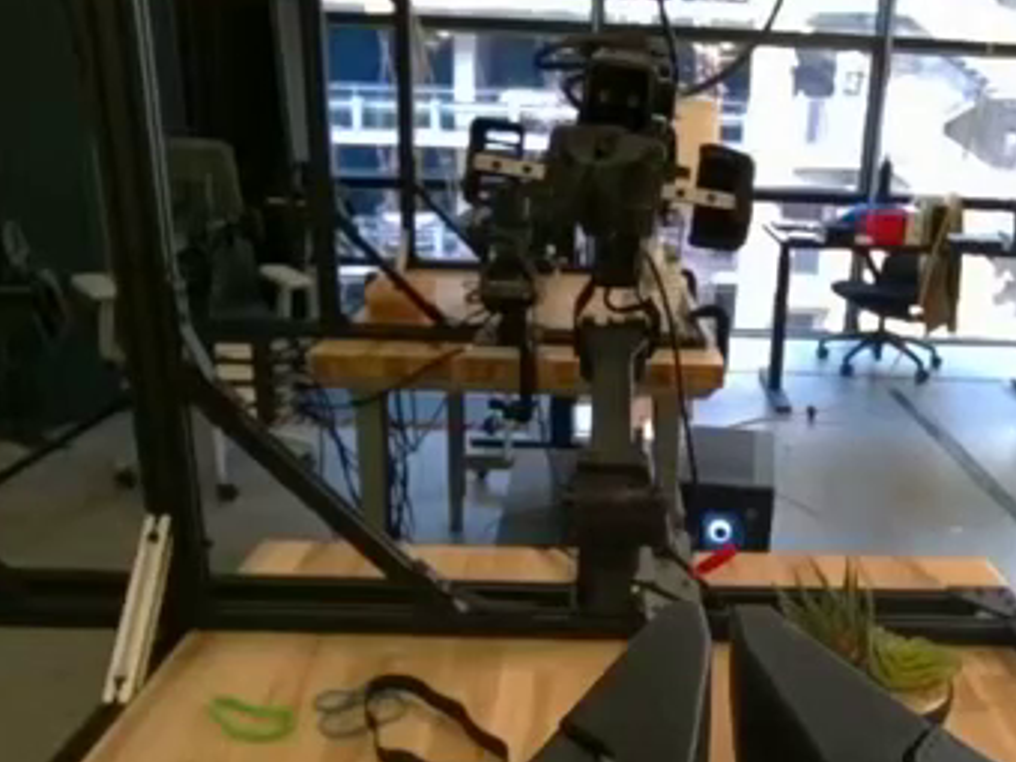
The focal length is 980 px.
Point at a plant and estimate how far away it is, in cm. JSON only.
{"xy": [906, 664], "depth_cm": 68.0}
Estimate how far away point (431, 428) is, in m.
3.23
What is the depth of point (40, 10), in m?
3.06
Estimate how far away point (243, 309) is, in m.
2.19
